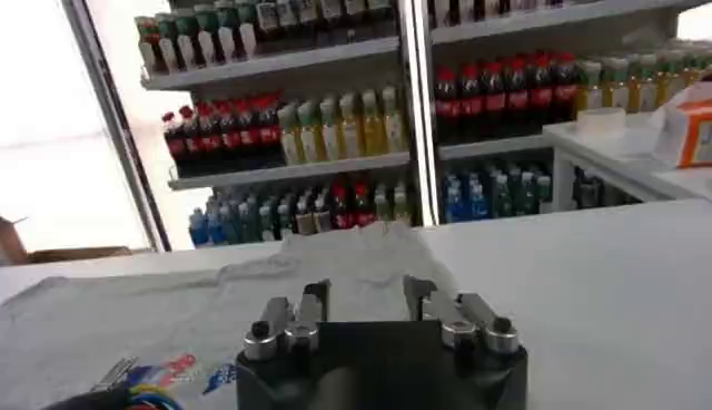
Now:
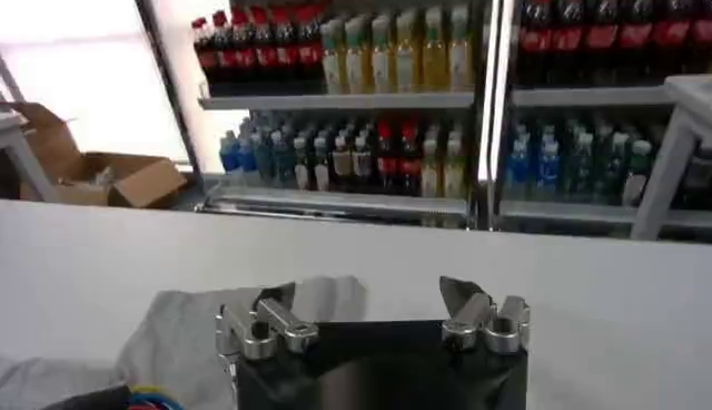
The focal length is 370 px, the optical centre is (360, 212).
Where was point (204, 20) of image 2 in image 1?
[172, 114]
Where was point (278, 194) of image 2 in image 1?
hidden
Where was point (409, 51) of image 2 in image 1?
[353, 125]
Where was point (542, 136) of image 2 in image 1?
[469, 181]
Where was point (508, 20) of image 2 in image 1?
[427, 97]
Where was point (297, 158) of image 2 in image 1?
[263, 225]
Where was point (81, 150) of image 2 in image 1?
[28, 251]
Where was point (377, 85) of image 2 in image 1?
[329, 154]
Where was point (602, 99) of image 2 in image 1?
[506, 147]
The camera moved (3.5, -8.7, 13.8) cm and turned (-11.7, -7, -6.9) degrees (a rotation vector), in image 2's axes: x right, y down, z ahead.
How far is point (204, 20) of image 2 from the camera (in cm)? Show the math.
In image 1: (172, 114)
Lens distortion: small
Corrected for the turn = (172, 114) rotated by (11.7, 7, 6.9) degrees = (231, 14)
Parallax in x = 231 - 204 = 27 px
Pixels from centre = 231 - 360 = -129 px
Depth = (focal length * move right - pixels from centre * move ahead) / parallax = (370 * 3.5 - (-129) * 13.8) / 27 = (1295 - (-1780.2)) / 27 = 3075.2 / 27 = 113.9 cm
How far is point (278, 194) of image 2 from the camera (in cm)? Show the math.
In image 1: hidden, so can't triangulate
Depth by eye: about 129.2 cm
